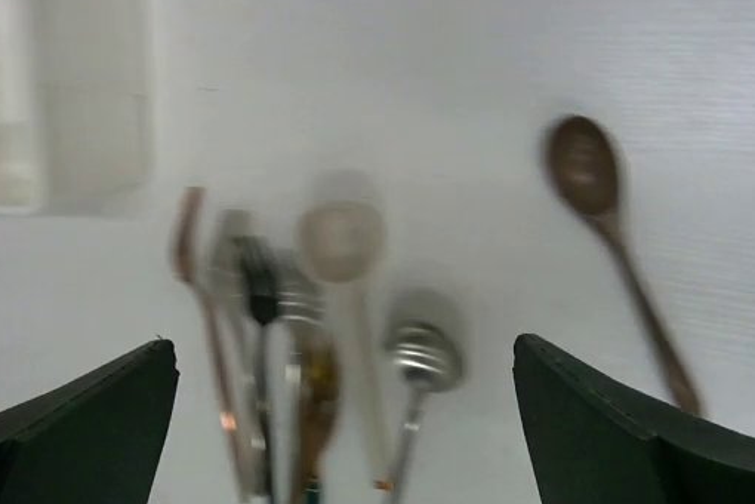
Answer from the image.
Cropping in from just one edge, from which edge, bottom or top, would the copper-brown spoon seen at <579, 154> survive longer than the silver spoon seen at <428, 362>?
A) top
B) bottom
B)
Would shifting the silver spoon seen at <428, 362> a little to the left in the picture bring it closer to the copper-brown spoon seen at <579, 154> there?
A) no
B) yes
A)
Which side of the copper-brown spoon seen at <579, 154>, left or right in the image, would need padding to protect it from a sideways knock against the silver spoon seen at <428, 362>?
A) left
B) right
A)
